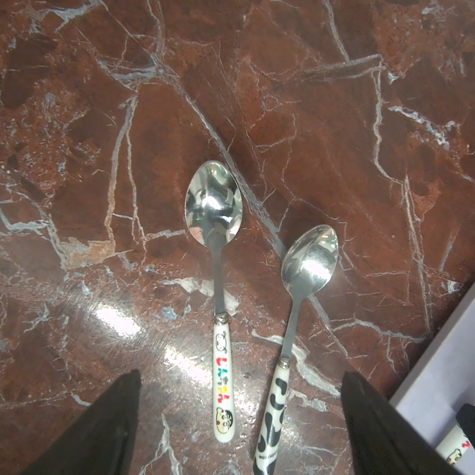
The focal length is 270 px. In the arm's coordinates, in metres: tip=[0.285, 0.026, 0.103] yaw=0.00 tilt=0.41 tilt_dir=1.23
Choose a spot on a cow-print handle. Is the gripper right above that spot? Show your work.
Cow-print handle: pixel (274, 413)
Where the gripper would land: (220, 301)
Offset right in the image ≈ 0.037 m
Offset up in the image ≈ -0.075 m
Image right, in the arm's axes = (cos(yaw), sin(yaw)) = (cos(0.00), sin(0.00)) = (1.000, 0.000)
Image up, in the arm's axes = (-sin(yaw), cos(yaw)) = (0.000, 1.000)
Move = offset right * image right + offset up * image up = 0.037 * (1.000, 0.000) + (-0.075) * (0.000, 1.000) = (0.037, -0.075) m
Target = tip + move = (0.285, 0.026) + (0.037, -0.075) = (0.322, -0.049) m
Length of the move = sqrt(0.037^2 + (-0.075)^2) = 0.084 m
Lined up (within 0.02 m)? 0.084 >= 0.02, so no
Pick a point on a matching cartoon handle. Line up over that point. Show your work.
Matching cartoon handle: pixel (223, 380)
Where the gripper would land: (220, 301)
Offset right in the image ≈ 0.001 m
Offset up in the image ≈ -0.049 m
Image right, in the arm's axes = (cos(yaw), sin(yaw)) = (cos(0.00), sin(0.00)) = (1.000, 0.000)
Image up, in the arm's axes = (-sin(yaw), cos(yaw)) = (0.000, 1.000)
Move = offset right * image right + offset up * image up = 0.001 * (1.000, 0.000) + (-0.049) * (0.000, 1.000) = (0.001, -0.049) m
Target = tip + move = (0.285, 0.026) + (0.001, -0.049) = (0.286, -0.023) m
Length of the move = sqrt(0.001^2 + (-0.049)^2) = 0.049 m
Already lined up (within 0.02 m)? 0.049 >= 0.02, so no
